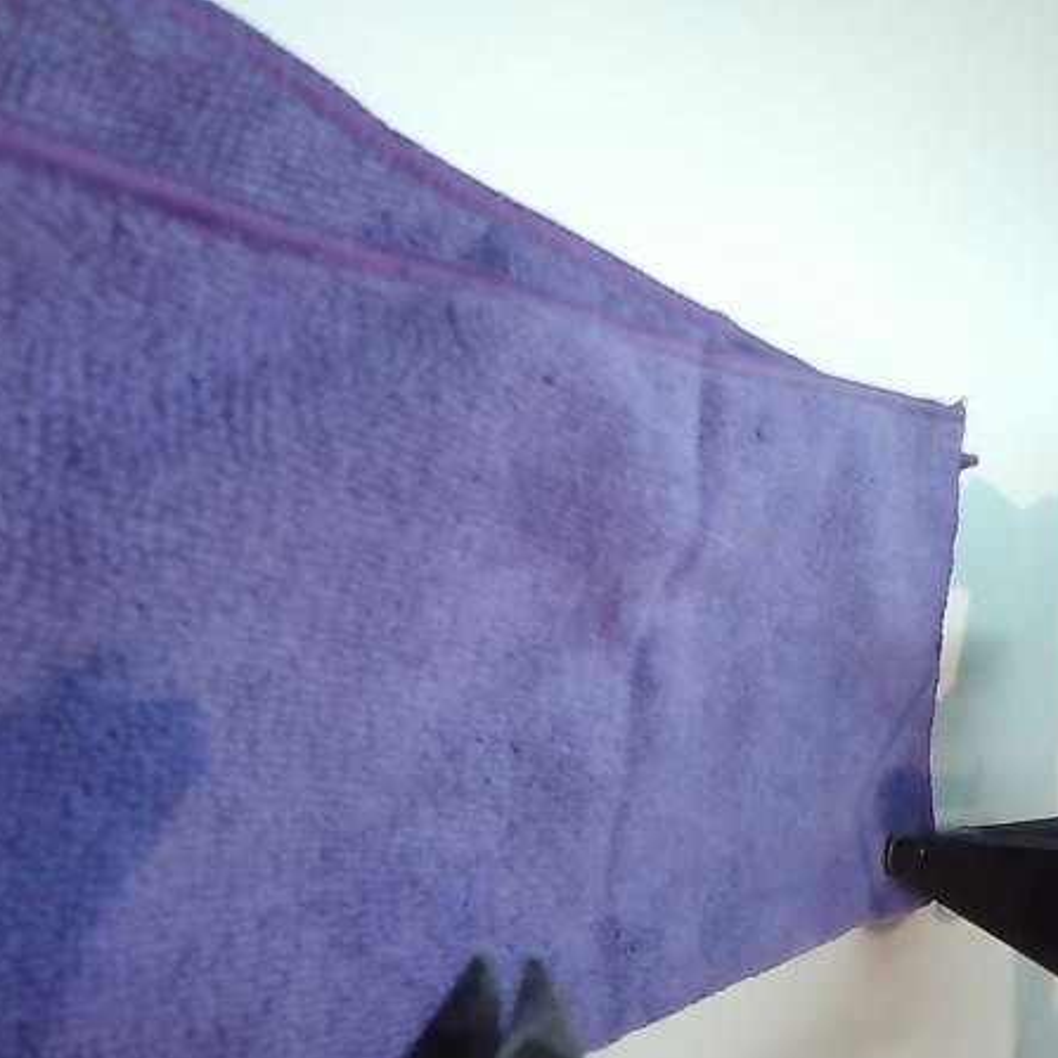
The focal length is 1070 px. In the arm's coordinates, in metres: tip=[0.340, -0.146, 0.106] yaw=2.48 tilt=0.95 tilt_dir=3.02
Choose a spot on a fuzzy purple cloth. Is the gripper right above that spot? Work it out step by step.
Fuzzy purple cloth: at (344, 614)
Spot straight below the gripper: (175, 851)
Gap right in the picture: about 0.024 m
Gap up in the picture: about 0.028 m
Picture right, in the arm's axes = (cos(yaw), sin(yaw)) = (cos(2.48), sin(2.48)) = (-0.789, 0.614)
Picture up, in the arm's axes = (-sin(yaw), cos(yaw)) = (-0.614, -0.789)
Move = gap right * picture right + gap up * picture up = 0.024 * (-0.789, 0.614) + 0.028 * (-0.614, -0.789) = (-0.036, -0.007) m
New position = tip + move = (0.340, -0.146) + (-0.036, -0.007) = (0.304, -0.153) m
Distance to move = sqrt((-0.036)^2 + (-0.007)^2) = 0.037 m
Lined up (within 0.02 m)? 0.037 >= 0.02, so no
